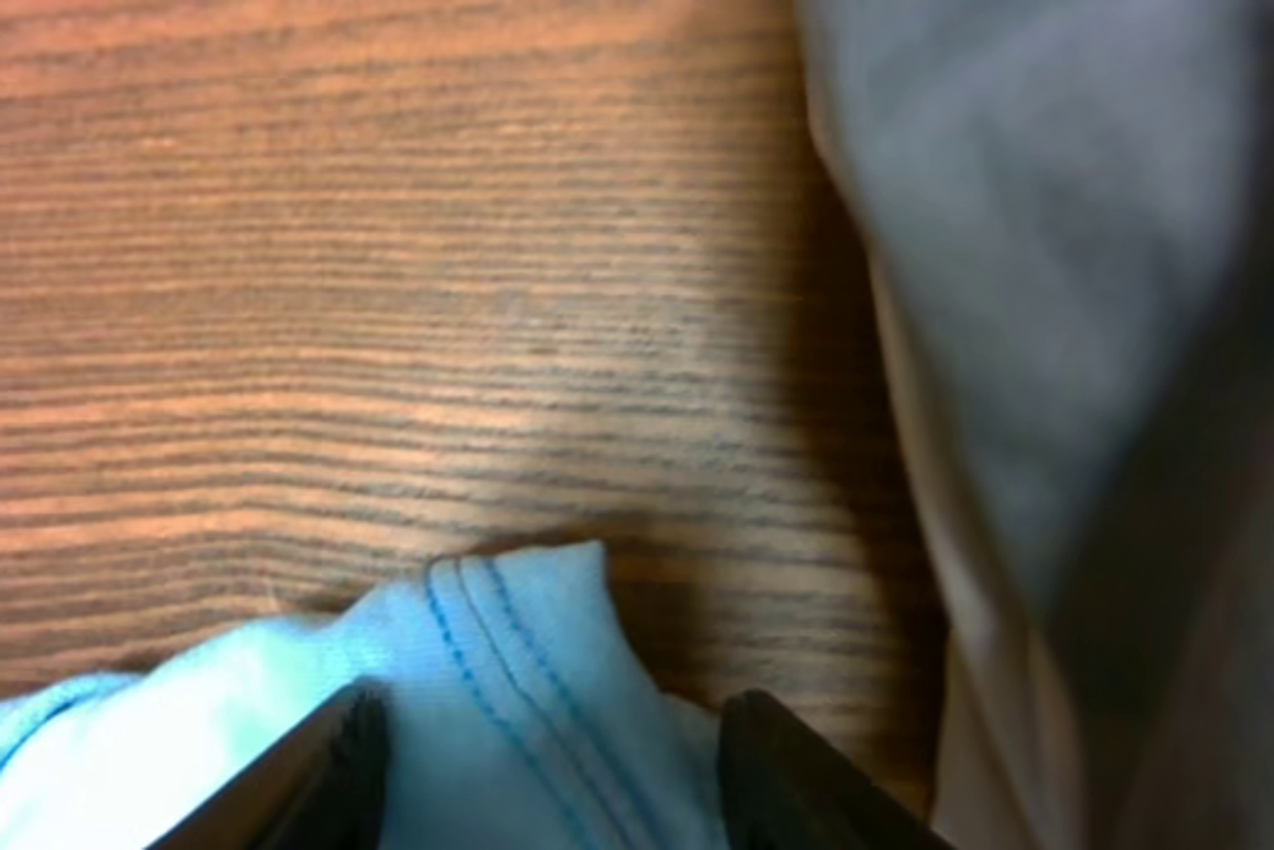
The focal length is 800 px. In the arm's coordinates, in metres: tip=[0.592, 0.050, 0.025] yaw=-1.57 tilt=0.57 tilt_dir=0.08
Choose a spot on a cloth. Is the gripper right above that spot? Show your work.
Cloth: at (553, 760)
Where the gripper would land: (551, 720)
Offset right in the image ≈ 0.000 m
Offset up in the image ≈ -0.005 m
Image right, in the arm's axes = (cos(yaw), sin(yaw)) = (cos(-1.57), sin(-1.57)) = (0.001, -1.000)
Image up, in the arm's axes = (-sin(yaw), cos(yaw)) = (1.000, 0.001)
Move = offset right × image right + offset up × image up = 0.000 × (0.001, -1.000) + (-0.005) × (1.000, 0.001) = (-0.005, 0.000) m
Goal = tip + move = (0.592, 0.050) + (-0.005, 0.000) = (0.587, 0.050) m
Distance to move = √((-0.005)² + 0.000²) = 0.005 m
Lined up (within 0.02 m)? 0.005 < 0.02, so yes
